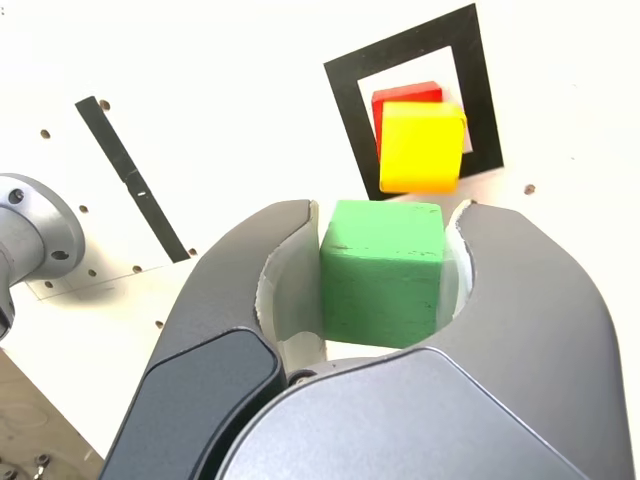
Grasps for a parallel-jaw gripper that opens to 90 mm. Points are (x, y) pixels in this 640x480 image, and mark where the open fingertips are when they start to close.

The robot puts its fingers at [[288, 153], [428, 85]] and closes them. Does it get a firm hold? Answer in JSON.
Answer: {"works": false, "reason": "slips"}

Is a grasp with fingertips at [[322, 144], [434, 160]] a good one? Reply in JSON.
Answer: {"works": false, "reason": "finger_hits_object"}

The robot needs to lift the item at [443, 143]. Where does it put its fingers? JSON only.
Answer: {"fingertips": [[362, 142], [472, 141]]}

